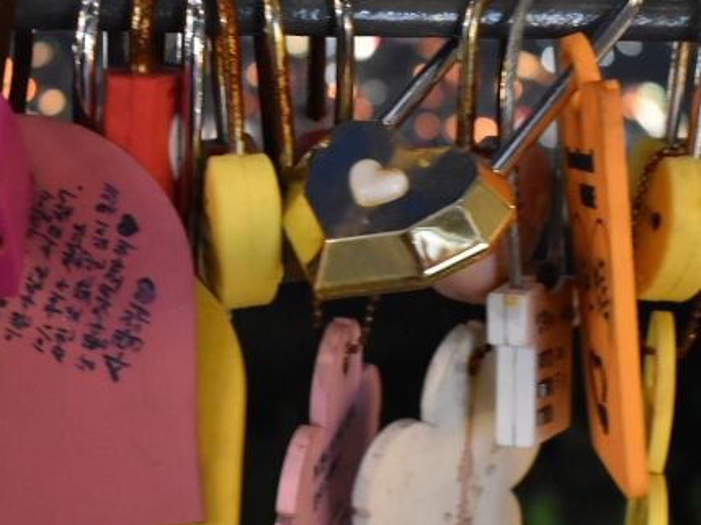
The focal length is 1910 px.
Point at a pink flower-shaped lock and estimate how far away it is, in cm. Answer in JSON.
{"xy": [324, 489], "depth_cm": 37.6}
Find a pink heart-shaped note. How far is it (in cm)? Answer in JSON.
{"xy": [8, 378], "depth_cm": 35.0}
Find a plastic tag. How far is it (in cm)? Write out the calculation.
Position in the image: (605, 267)
Opposite edges: (582, 35), (628, 496)
Apparent span = sqrt((628 - 582)^2 + (496 - 35)^2) = 463 px
Real span: about 8.4 cm
Depth = focal length * real span / apparent span = 1910 * 8.4 / 463 = 34.7 cm
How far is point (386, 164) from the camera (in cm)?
33.9
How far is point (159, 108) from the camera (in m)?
0.345
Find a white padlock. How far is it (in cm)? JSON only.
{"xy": [530, 309], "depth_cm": 36.9}
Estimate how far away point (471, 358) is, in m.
0.391
